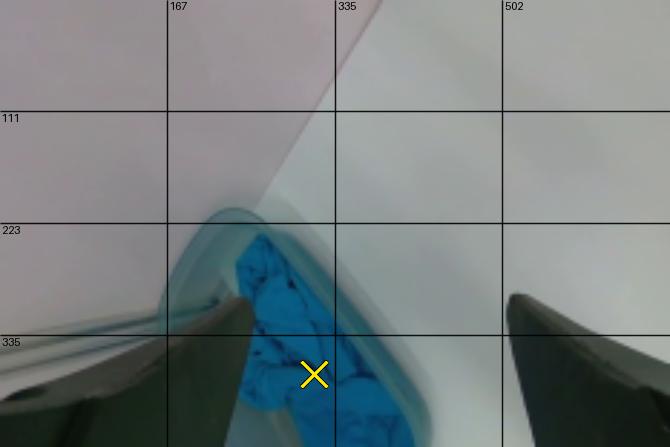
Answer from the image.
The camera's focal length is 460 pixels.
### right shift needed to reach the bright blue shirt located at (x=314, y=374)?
nope

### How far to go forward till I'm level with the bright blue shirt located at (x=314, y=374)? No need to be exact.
133 millimeters

